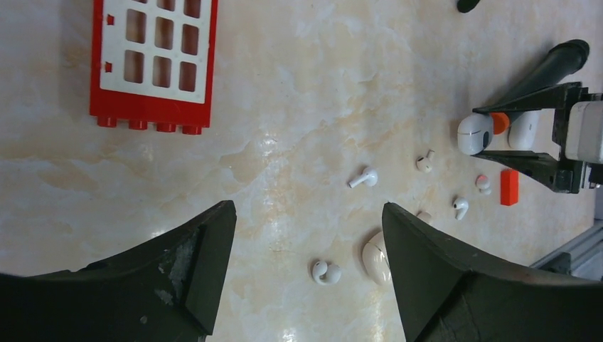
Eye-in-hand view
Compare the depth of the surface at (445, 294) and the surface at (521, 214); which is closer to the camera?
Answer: The surface at (445, 294).
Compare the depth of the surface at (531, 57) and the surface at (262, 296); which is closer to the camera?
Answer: The surface at (262, 296).
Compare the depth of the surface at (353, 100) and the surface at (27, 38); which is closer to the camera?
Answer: The surface at (27, 38).
